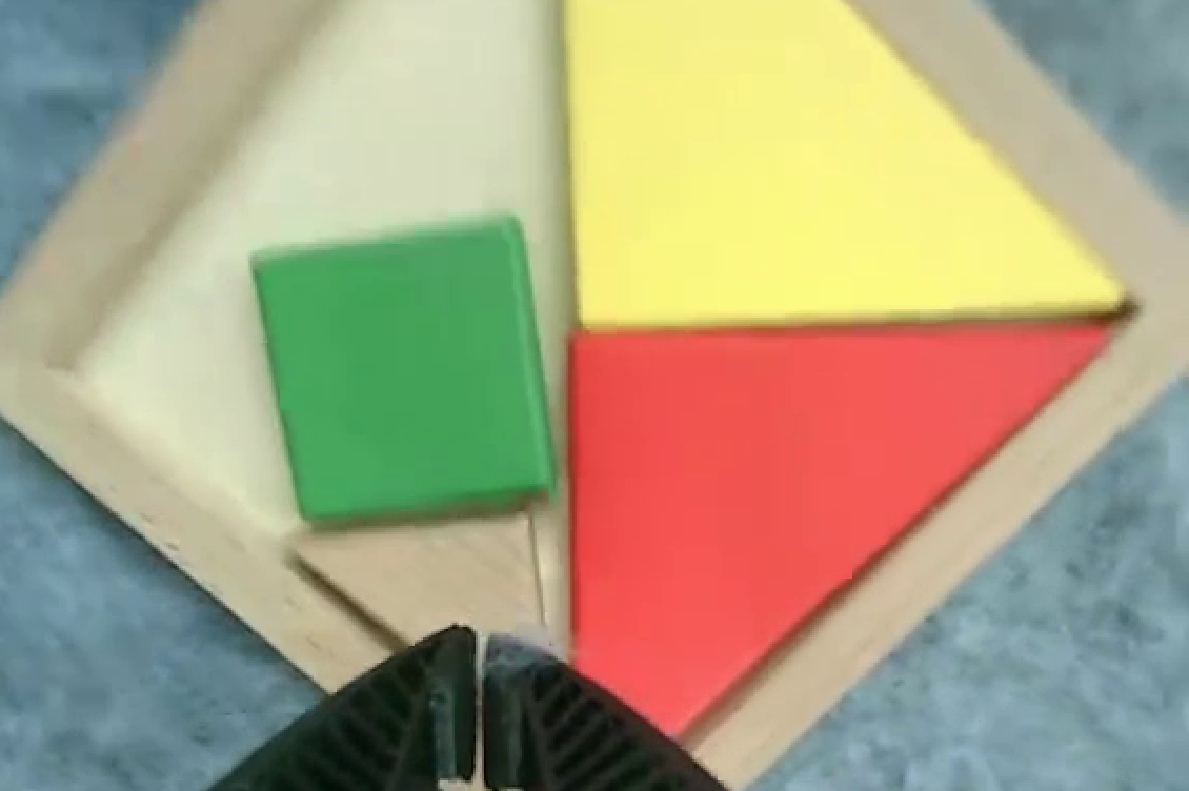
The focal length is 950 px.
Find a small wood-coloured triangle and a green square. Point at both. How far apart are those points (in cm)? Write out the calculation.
Small wood-coloured triangle: at (432, 573), depth ≈ 13.7 cm
Green square: at (402, 369), depth ≈ 12.3 cm
Gap in the image plane ≈ 2.8 cm
Depth gap = 13.7 - 12.3 = 1.4 cm
Total distance = sqrt(gap in the image plane^2 + depth gap^2) = sqrt(2.8^2 + 1.4^2) = 3.1 cm
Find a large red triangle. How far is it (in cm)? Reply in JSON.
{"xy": [788, 478], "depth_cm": 12.5}
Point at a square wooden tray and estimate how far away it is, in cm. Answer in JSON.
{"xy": [74, 291], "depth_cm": 12.7}
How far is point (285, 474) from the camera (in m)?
0.136
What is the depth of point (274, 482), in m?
0.136
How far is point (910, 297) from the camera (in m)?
0.120
